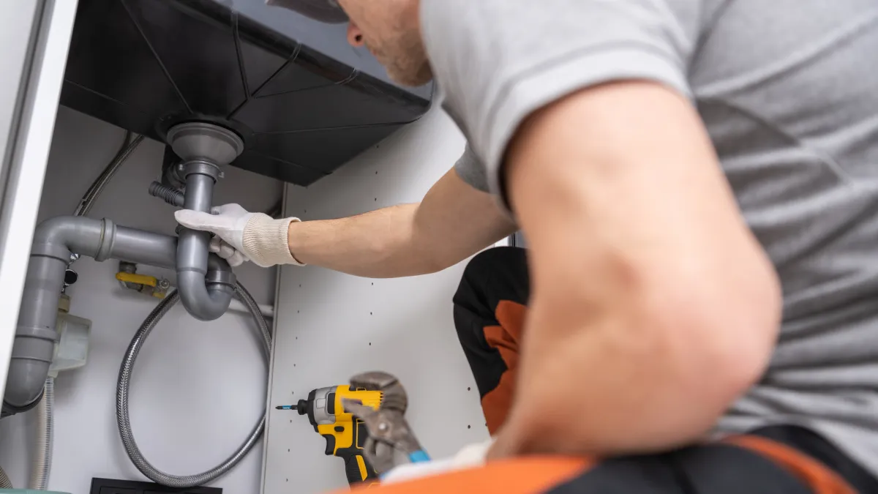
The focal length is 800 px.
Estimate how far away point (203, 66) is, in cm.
110.2
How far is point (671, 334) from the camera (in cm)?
51.0
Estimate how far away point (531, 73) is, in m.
0.55
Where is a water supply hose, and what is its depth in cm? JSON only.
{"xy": [126, 387], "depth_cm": 127.6}
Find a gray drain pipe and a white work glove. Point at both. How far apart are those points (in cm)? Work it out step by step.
Gray drain pipe: pixel (199, 197), depth: about 123.6 cm
White work glove: pixel (242, 235), depth: about 119.0 cm
Difference across the image: about 9.7 cm
Depth difference = 123.6 - 119.0 = 4.6 cm
Total distance = sqrt(difference across the image^2 + depth difference^2) = sqrt(9.7^2 + 4.6^2) = 10.7 cm
